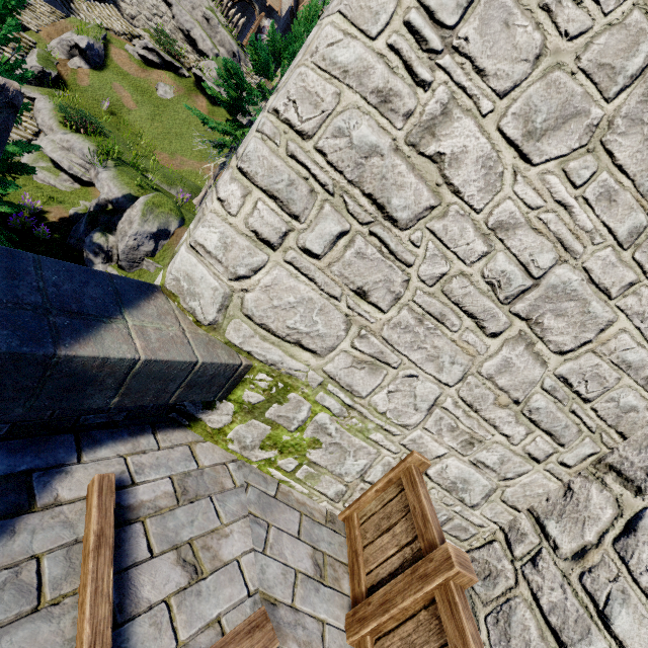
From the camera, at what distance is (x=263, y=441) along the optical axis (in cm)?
332

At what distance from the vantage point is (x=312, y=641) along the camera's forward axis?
8.27 ft

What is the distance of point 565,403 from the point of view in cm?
317

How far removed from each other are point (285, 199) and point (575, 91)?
212 centimetres

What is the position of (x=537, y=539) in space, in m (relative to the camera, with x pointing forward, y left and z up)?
(3.46, -2.28, -2.30)

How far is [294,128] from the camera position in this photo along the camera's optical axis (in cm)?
235

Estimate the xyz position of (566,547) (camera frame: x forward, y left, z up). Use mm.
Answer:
(3225, -2413, -2222)

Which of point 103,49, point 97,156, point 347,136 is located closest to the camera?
point 347,136

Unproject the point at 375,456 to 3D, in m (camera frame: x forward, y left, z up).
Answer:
(3.40, -0.54, -1.39)

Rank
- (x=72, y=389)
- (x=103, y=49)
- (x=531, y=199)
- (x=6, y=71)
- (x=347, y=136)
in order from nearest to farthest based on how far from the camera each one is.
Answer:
(x=72, y=389), (x=347, y=136), (x=531, y=199), (x=6, y=71), (x=103, y=49)

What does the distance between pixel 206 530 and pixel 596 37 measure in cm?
447

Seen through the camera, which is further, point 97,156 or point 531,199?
point 97,156

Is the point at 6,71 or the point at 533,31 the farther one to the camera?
the point at 6,71

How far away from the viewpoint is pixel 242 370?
2928 mm

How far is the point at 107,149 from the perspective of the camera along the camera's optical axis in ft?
45.1

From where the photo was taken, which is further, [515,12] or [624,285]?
[624,285]

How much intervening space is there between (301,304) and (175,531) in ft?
6.55

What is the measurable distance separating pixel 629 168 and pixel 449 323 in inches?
66.3

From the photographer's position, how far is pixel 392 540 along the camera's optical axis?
305 centimetres

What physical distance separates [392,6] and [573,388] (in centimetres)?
345

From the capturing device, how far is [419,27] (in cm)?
206

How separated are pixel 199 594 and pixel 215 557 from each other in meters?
0.27

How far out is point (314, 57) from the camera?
225 centimetres
